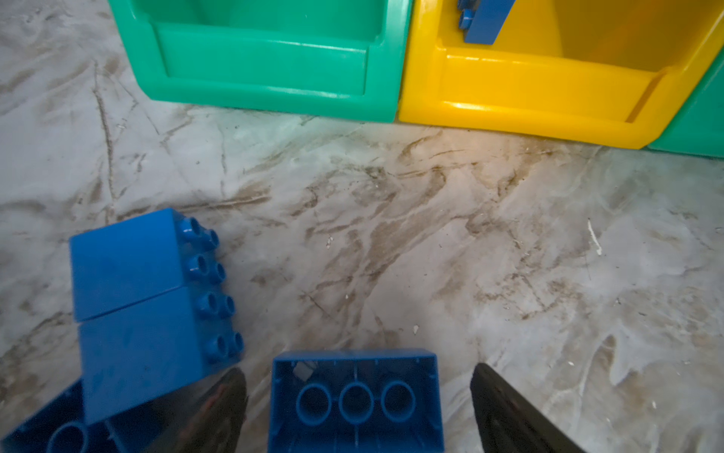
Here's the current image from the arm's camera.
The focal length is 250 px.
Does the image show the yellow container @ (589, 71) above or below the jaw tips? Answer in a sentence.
In the image, the yellow container @ (589, 71) is above the jaw tips.
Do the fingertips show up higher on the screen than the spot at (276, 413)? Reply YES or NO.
YES.
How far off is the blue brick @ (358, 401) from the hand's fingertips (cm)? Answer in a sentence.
The blue brick @ (358, 401) is located 0.7 centimeters from the end effector's fingertips.
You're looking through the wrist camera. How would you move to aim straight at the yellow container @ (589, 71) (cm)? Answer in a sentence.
The horizontal and vertical correction to target the yellow container @ (589, 71) is 9.7 centimeters right and 9.8 centimeters up.
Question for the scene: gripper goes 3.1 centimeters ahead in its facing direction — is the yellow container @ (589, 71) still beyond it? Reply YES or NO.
YES
